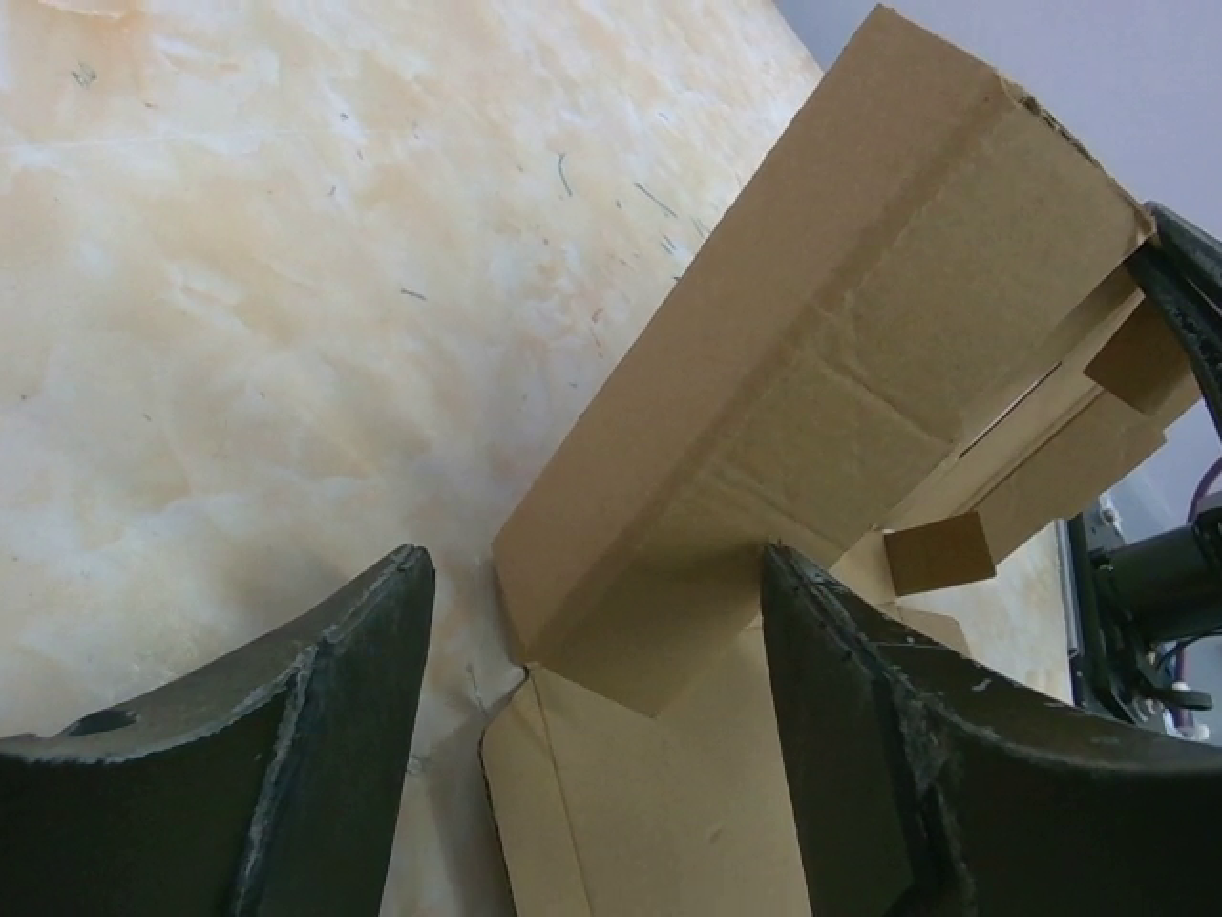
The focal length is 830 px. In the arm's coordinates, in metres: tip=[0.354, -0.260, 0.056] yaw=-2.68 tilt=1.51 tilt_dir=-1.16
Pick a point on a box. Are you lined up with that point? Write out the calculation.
Box: pixel (846, 381)
Where the gripper would land, going straight down: (522, 609)
Error right in the picture ≈ 0.015 m
Error up in the picture ≈ 0.019 m
Picture right, in the arm's axes = (cos(yaw), sin(yaw)) = (cos(-2.68), sin(-2.68)) = (-0.895, -0.445)
Picture up, in the arm's axes = (-sin(yaw), cos(yaw)) = (0.445, -0.895)
Move = error right × picture right + error up × picture up = 0.015 × (-0.895, -0.445) + 0.019 × (0.445, -0.895) = (-0.005, -0.024) m
Target = tip + move = (0.354, -0.260) + (-0.005, -0.024) = (0.349, -0.284) m
Length of the move = √((-0.005)² + (-0.024)²) = 0.025 m
Lined up (within 0.02 m)? 0.025 ≥ 0.02, so no
